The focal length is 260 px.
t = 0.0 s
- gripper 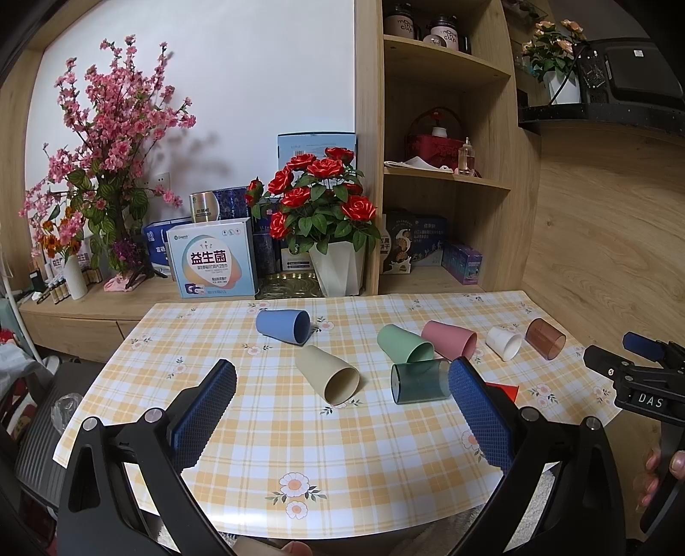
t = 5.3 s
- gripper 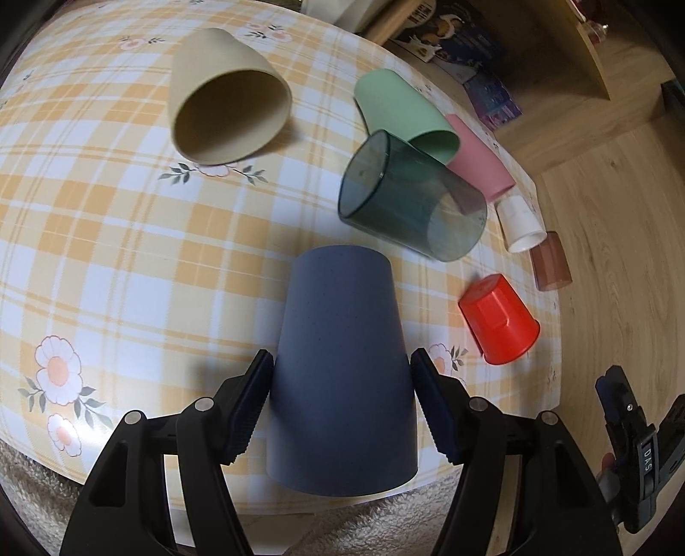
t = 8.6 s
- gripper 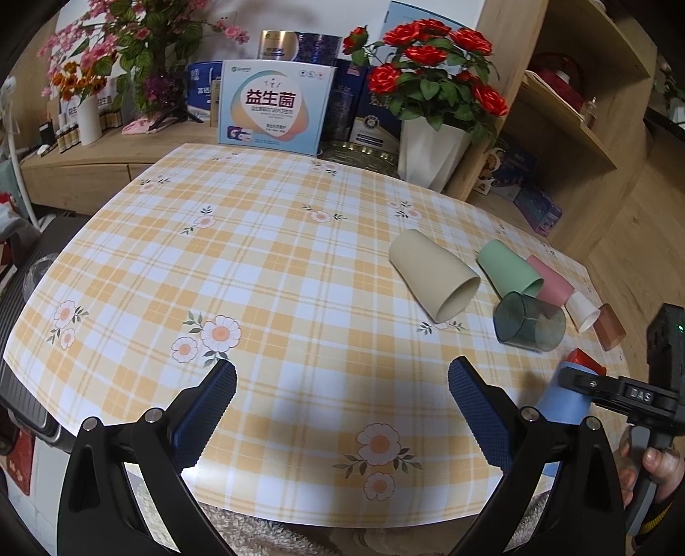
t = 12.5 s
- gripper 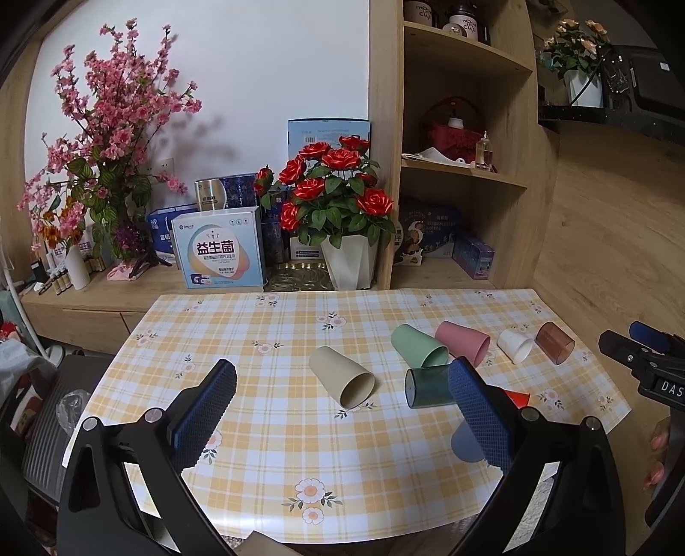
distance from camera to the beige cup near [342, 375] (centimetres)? 37.9
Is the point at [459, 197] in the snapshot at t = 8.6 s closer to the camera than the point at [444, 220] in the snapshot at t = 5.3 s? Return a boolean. false
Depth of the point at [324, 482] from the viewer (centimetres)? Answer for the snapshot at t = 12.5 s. 28.1
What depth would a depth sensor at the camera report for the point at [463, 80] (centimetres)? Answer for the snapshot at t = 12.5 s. 69.0
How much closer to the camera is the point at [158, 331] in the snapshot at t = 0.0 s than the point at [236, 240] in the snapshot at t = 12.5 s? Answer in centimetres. 15.6
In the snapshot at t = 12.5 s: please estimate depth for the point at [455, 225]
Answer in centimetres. 94.0
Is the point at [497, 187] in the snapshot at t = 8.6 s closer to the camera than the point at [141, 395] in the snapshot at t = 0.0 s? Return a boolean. false
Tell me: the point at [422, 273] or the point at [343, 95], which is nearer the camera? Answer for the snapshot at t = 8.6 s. point at [422, 273]
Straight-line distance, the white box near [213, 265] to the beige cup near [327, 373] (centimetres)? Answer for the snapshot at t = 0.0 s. 55.7
